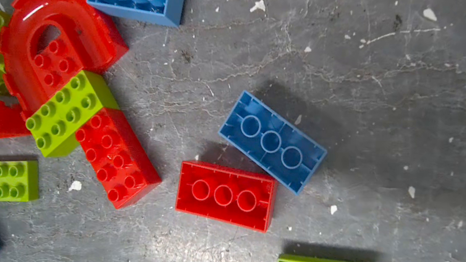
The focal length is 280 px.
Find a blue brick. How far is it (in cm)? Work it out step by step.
Pixel: (288, 155)
Endpoints: (231, 112), (313, 173)
Size in the image = sqrt((313 - 231)^2 + (173 - 112)^2) = 102 px
True size ≈ 6.4 cm
Distance from the camera = focal length * true size / size in the image = 280 * 6.4 / 102 = 17.6 cm
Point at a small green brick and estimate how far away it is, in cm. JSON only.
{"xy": [0, 181], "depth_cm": 23.7}
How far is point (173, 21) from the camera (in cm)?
19.8
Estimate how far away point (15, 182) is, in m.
0.234
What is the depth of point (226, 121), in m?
0.181
